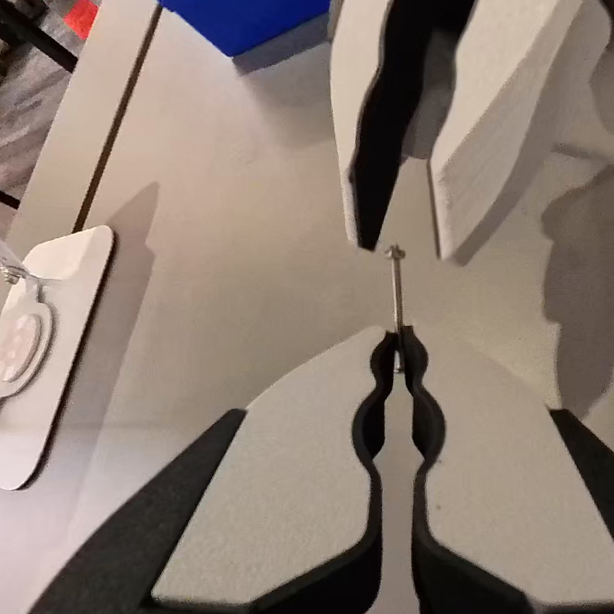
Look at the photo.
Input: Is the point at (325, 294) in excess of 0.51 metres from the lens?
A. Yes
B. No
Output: B. No
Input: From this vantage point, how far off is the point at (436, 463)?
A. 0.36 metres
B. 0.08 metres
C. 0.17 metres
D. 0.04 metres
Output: B. 0.08 metres
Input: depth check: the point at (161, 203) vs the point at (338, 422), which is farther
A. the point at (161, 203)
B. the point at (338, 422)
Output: A. the point at (161, 203)
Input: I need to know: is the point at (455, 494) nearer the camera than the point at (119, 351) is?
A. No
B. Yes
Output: B. Yes
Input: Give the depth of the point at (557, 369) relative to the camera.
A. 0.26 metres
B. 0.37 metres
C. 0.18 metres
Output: C. 0.18 metres
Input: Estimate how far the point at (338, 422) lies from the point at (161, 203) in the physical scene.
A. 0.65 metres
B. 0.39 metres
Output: B. 0.39 metres
